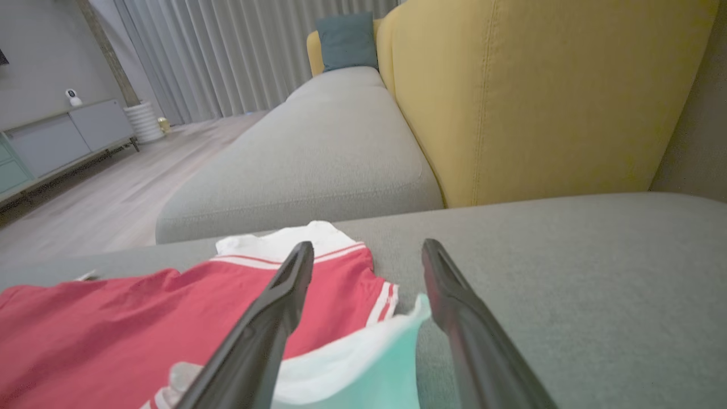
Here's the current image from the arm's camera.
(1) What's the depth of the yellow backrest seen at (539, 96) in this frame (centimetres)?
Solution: 34.0 centimetres.
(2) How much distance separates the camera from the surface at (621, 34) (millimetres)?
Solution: 300 millimetres.
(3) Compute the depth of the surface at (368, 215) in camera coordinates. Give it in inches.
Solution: 19.0 inches.
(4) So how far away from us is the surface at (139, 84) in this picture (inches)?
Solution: 122.5 inches.
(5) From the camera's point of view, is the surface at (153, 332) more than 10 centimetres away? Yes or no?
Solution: Yes.
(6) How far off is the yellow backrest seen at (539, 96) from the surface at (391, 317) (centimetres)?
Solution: 33.8 centimetres.
